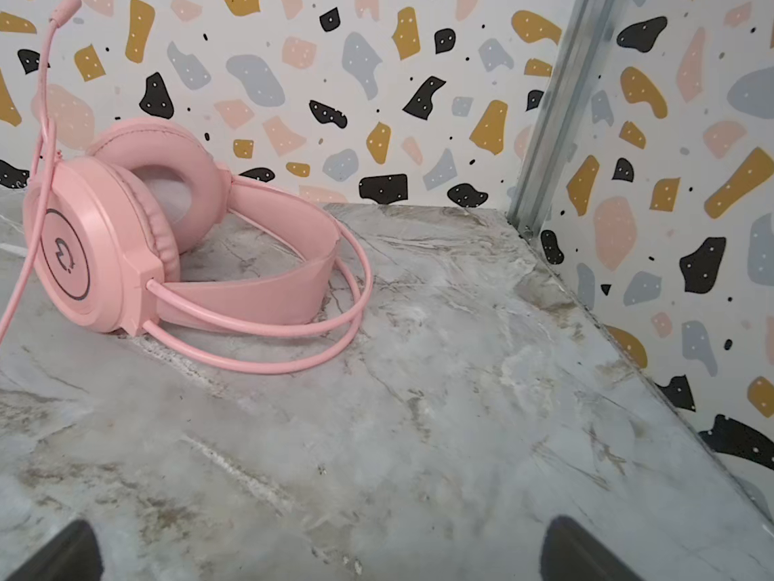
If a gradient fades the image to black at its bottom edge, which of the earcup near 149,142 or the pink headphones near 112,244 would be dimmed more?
the pink headphones
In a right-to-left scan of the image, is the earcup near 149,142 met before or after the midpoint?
after
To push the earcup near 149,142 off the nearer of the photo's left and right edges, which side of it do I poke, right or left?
right
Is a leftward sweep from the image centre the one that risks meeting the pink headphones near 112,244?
yes
